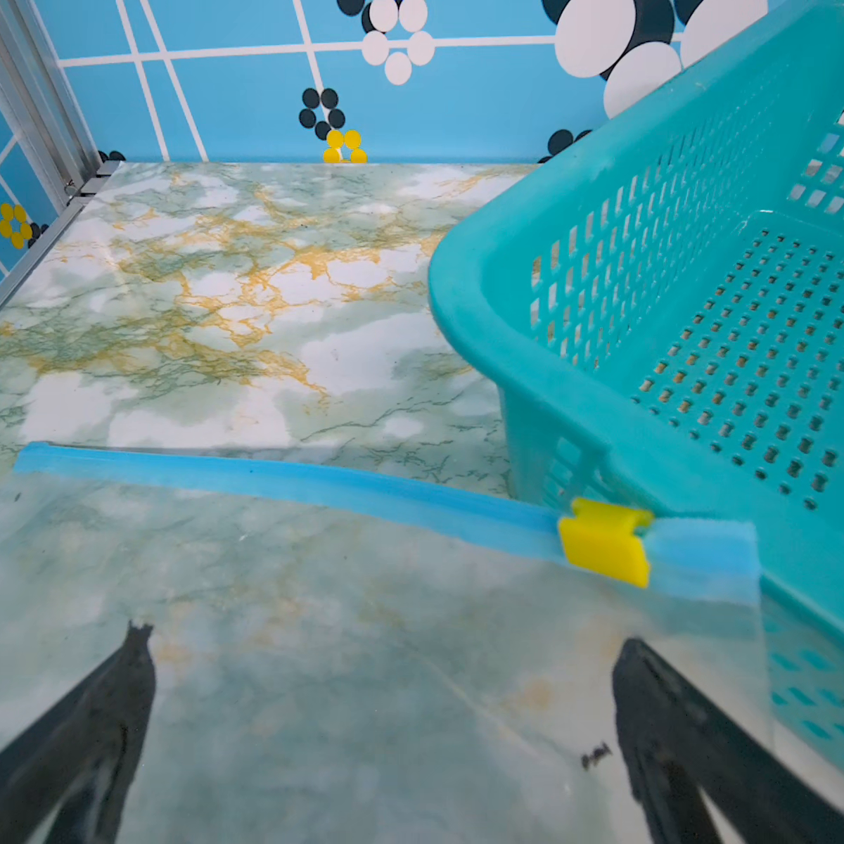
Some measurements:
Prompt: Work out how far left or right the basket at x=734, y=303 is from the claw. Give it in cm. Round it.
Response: 20 centimetres right

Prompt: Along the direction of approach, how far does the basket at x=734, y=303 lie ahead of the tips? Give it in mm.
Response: 198 millimetres

